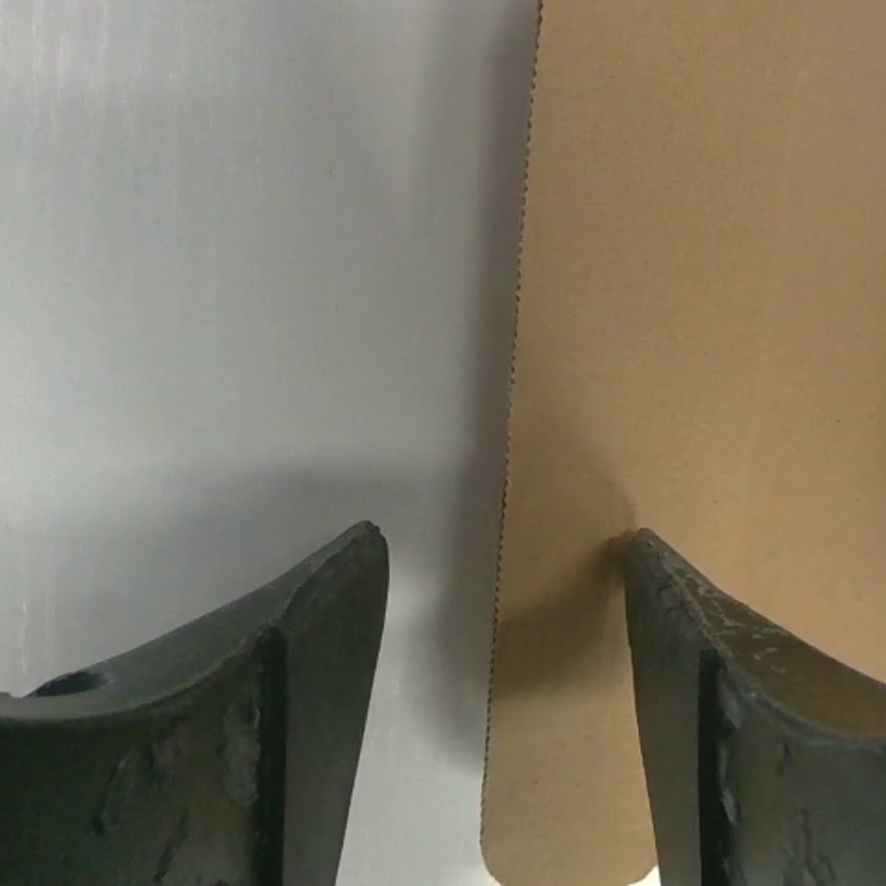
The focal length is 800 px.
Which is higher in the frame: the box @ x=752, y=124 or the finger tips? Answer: The box @ x=752, y=124 is higher in the frame.
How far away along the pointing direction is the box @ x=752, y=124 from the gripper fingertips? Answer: The box is 7.0 cm ahead.
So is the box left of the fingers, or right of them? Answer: Right for the box.
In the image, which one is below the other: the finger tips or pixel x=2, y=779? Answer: In the image, pixel x=2, y=779 is below the finger tips.
